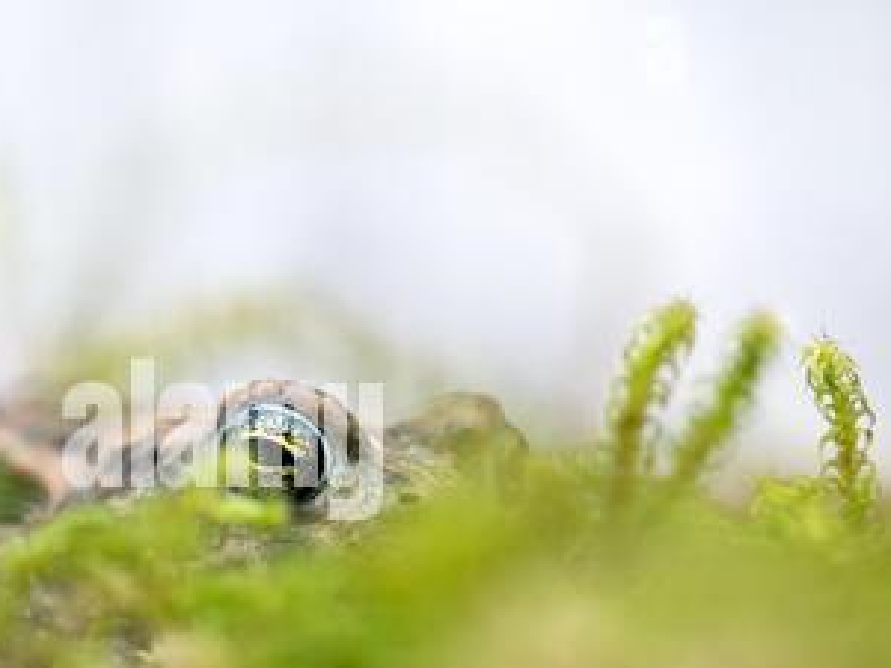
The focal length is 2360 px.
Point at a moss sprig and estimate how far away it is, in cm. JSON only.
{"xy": [645, 393], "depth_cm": 16.7}
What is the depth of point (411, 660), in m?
0.133
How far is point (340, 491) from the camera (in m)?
0.188
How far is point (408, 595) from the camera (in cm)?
14.0
